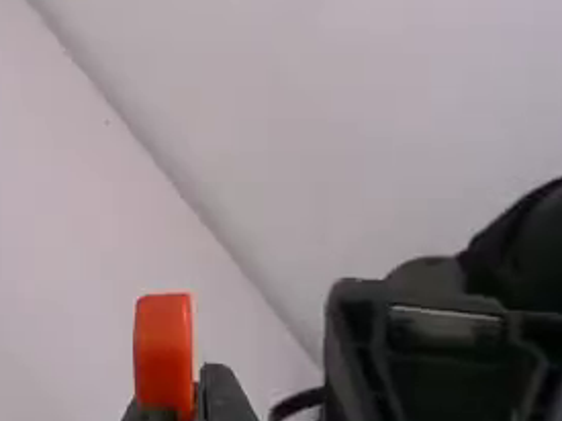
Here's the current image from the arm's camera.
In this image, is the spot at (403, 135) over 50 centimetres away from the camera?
yes
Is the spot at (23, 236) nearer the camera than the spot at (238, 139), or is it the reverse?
spot at (23, 236)
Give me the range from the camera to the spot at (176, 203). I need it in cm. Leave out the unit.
100
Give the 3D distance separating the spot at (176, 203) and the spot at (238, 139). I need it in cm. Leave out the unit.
11
